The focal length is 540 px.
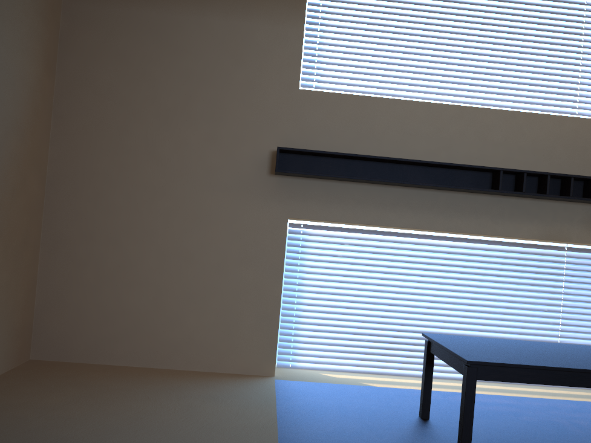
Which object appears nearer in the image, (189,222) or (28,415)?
(28,415)

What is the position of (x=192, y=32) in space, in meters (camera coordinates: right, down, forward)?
(-0.90, -1.64, 4.71)

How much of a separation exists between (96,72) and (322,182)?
2172 millimetres

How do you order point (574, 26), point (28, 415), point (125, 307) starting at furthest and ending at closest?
1. point (574, 26)
2. point (125, 307)
3. point (28, 415)

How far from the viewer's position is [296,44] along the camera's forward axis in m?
4.76

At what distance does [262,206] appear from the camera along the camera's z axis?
470 cm

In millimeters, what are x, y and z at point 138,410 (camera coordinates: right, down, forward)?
(-1034, 1245, 3501)

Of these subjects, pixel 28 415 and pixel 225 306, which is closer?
pixel 28 415

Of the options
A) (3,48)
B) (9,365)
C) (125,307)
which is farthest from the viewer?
(125,307)

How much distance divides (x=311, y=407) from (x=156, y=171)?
2.36 meters

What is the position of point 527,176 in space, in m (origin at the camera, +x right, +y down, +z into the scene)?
(2.08, -0.40, 4.80)

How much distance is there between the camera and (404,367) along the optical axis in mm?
5078

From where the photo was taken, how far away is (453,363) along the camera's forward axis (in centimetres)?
334

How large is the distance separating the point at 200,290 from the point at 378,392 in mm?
1740

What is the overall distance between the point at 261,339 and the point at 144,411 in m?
1.38

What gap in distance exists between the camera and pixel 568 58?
17.2 ft

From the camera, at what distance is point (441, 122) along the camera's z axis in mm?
4809

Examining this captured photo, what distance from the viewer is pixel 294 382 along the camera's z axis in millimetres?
4508

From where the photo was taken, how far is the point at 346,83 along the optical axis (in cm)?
513

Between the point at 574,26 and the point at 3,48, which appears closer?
the point at 3,48

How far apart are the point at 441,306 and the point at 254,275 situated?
6.06 feet

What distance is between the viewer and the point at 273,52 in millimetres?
4746

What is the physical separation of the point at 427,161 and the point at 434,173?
22 cm
